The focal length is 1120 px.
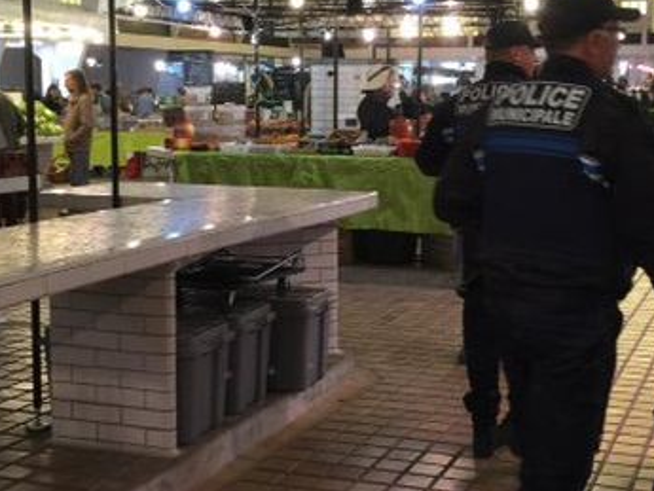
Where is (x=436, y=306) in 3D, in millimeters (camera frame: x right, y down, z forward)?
(831, 458, 8435)

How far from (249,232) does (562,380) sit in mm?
2125

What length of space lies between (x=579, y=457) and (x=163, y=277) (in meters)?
2.07

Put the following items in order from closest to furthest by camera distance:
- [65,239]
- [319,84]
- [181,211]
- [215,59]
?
[65,239]
[181,211]
[319,84]
[215,59]

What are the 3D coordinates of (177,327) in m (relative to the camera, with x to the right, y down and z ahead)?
(-0.64, 0.35, 4.83)

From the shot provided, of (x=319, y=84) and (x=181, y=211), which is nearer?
(x=181, y=211)

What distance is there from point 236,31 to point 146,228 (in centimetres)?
1251

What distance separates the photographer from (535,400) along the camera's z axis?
3.07 metres

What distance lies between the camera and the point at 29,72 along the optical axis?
5336mm

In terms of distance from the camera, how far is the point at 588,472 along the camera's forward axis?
10.3ft

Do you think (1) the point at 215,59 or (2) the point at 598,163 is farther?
(1) the point at 215,59

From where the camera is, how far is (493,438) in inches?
198

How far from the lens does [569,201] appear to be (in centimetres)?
296

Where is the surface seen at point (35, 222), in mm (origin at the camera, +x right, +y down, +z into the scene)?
(-1273, -100, 4933)

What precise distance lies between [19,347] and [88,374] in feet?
7.10

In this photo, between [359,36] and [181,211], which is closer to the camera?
[181,211]

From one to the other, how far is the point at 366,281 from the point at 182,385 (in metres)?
4.83

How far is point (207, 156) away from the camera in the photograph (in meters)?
10.5

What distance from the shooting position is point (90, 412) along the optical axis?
478 centimetres

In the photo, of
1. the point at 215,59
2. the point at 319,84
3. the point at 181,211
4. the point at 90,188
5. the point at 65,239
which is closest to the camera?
the point at 65,239

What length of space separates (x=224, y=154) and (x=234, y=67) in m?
23.4

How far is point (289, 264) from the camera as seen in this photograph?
5527 millimetres

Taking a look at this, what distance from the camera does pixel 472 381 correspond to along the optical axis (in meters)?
4.91
